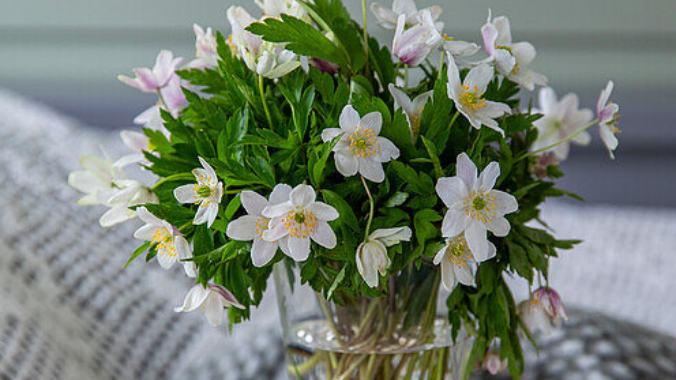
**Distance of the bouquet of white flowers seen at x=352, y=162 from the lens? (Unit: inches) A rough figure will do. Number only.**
26

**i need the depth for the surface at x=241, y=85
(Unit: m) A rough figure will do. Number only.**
0.68

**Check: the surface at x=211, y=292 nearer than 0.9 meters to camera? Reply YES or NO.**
YES

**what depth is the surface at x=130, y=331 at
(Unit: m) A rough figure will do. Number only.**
0.97

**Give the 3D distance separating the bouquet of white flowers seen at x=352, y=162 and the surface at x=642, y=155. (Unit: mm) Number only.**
875

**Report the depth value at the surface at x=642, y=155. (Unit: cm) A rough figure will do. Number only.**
149

